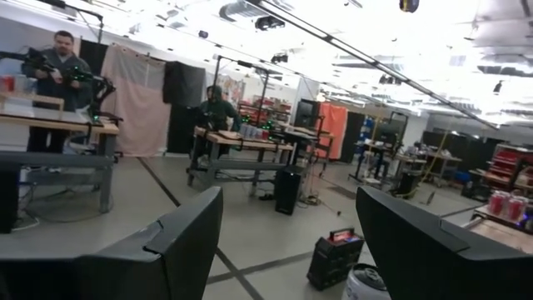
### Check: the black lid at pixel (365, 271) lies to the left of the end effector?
No.

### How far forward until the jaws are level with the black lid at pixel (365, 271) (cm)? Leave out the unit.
18.0

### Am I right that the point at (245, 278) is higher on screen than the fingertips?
No.

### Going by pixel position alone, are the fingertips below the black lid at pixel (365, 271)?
No.

